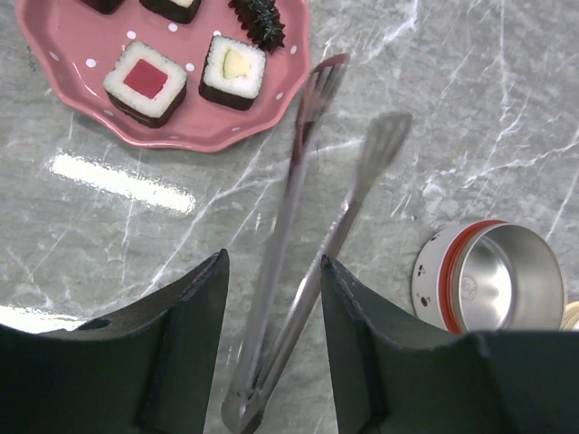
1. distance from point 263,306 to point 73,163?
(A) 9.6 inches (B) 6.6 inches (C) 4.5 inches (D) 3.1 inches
B
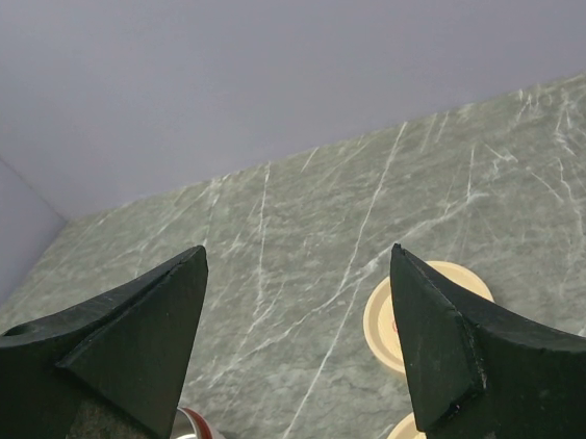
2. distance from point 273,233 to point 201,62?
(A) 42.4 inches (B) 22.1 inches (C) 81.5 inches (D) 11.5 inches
D
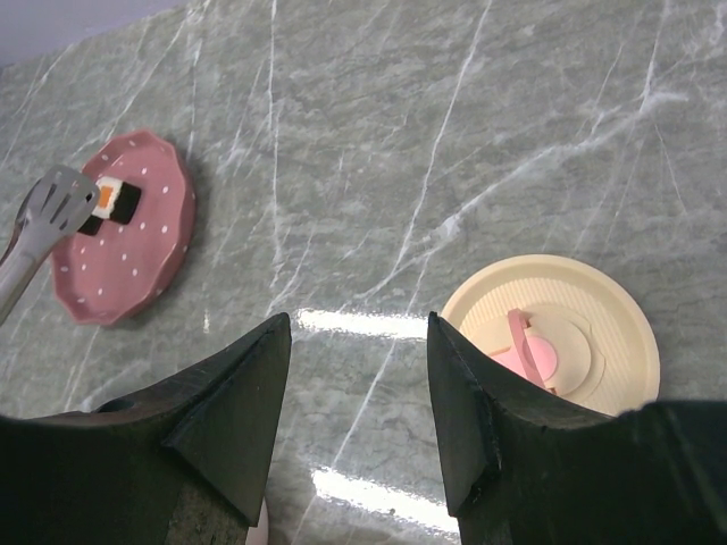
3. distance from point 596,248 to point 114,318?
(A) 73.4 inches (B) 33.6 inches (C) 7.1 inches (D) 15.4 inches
D
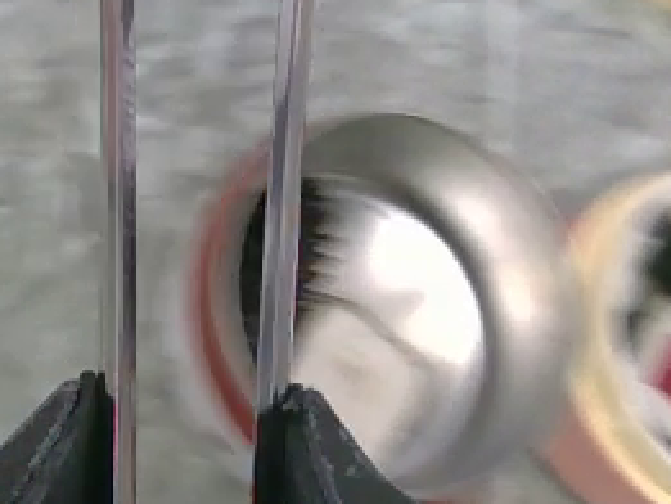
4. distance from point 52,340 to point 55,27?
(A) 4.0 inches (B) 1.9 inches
A
